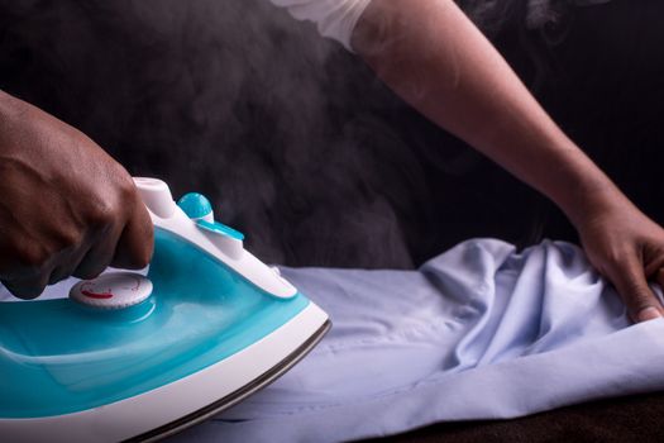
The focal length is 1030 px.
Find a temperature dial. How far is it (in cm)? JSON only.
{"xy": [113, 290], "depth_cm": 60.5}
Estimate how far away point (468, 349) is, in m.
0.646
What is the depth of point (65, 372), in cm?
56.3
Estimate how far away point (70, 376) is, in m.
0.560
